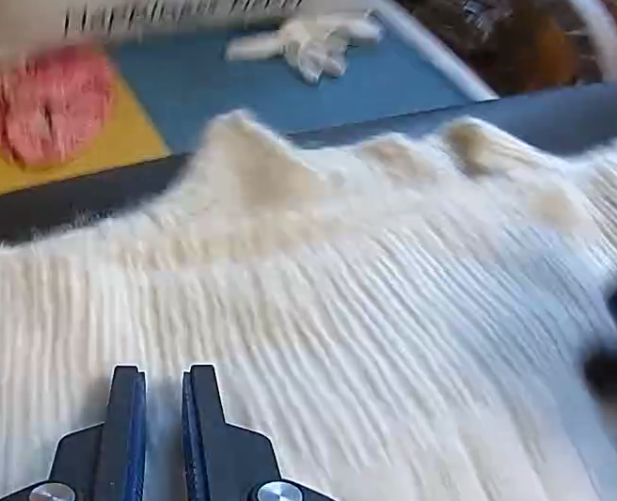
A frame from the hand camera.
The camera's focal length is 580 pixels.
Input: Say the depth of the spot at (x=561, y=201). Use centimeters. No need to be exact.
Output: Somewhere near 21 centimeters.
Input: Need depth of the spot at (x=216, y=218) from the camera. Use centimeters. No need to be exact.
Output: It's about 16 centimeters away.
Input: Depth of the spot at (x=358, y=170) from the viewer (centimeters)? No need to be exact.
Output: 20 centimeters or so.
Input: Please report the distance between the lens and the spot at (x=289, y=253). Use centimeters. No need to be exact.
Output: 16 centimeters, roughly.
